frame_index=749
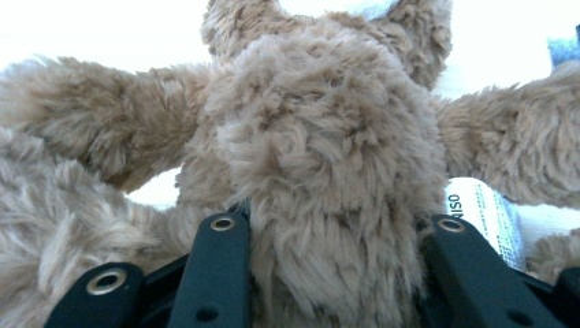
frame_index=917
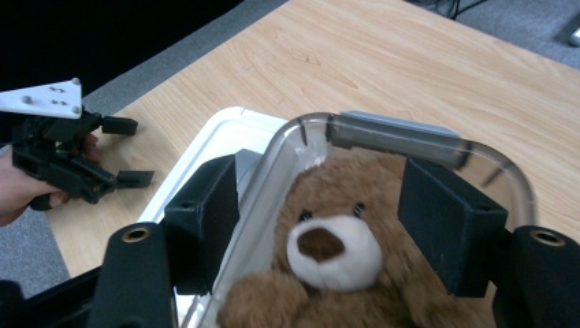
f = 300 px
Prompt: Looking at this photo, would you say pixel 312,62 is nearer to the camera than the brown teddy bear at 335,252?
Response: No

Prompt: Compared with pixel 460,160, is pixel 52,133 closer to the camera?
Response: No

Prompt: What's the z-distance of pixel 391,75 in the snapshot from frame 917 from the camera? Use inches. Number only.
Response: 15.7

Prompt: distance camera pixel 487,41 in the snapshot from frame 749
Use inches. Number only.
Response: 9.7

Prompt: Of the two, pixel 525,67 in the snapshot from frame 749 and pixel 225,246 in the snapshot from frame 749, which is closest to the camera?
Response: pixel 225,246 in the snapshot from frame 749

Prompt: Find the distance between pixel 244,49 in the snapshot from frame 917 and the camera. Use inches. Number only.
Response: 18.5

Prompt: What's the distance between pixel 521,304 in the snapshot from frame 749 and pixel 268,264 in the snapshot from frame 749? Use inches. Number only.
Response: 1.9

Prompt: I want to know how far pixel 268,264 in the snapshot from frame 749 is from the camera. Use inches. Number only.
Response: 2.8

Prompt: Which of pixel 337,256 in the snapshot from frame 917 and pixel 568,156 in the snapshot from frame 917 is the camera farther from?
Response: pixel 568,156 in the snapshot from frame 917

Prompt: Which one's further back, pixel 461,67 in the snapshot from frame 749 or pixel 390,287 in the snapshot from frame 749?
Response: pixel 461,67 in the snapshot from frame 749

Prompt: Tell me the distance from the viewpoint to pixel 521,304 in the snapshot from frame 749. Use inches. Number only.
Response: 2.0

